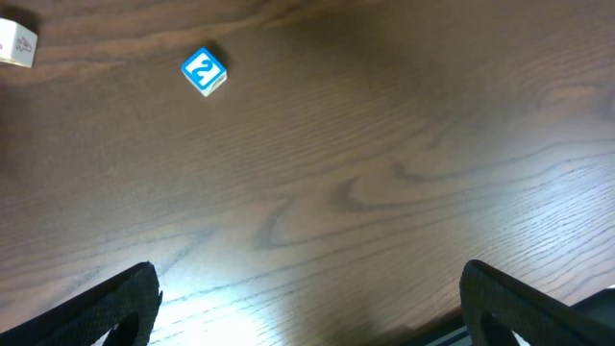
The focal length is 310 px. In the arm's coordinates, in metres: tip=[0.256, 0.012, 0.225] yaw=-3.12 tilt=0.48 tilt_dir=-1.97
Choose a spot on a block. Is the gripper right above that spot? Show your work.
Block: pixel (204, 70)
Going straight down, the gripper lands at: (258, 207)
Gap right in the picture ~ -0.052 m
Gap up in the picture ~ 0.129 m
Picture right, in the arm's axes = (cos(yaw), sin(yaw)) = (cos(-3.12), sin(-3.12)) = (-1.000, -0.022)
Picture up, in the arm's axes = (-sin(yaw), cos(yaw)) = (0.022, -1.000)
Move = gap right * picture right + gap up * picture up = -0.052 * (-1.000, -0.022) + 0.129 * (0.022, -1.000) = (0.055, -0.128) m
Target = tip + move = (0.256, 0.012) + (0.055, -0.128) = (0.311, -0.116) m
Distance to move = sqrt(0.055**2 + (-0.128)**2) = 0.139 m
Lined up (within 0.02 m)? 0.139 >= 0.02, so no
